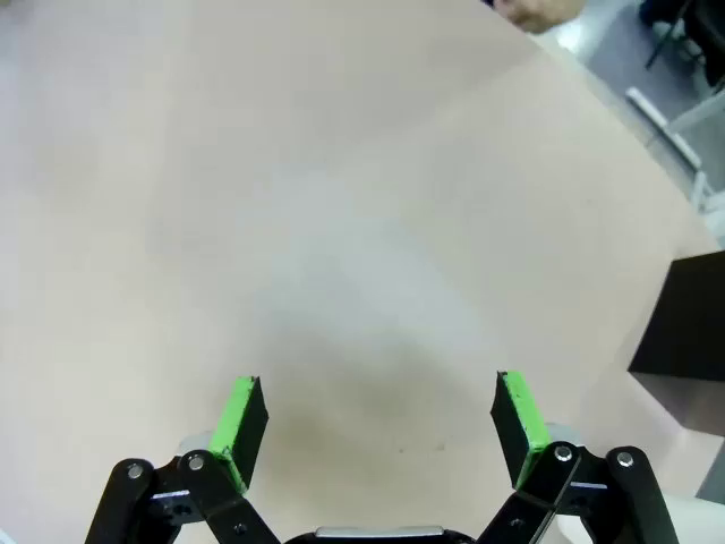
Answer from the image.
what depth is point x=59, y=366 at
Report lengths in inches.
Looks like 8.8 inches.
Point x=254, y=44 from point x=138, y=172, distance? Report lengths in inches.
~4.9 inches
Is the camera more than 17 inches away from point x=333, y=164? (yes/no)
no
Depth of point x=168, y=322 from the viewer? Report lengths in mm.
Around 237 millimetres.
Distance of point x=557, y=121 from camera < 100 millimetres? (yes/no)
no
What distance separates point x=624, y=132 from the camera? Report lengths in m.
I'd estimate 0.298 metres.
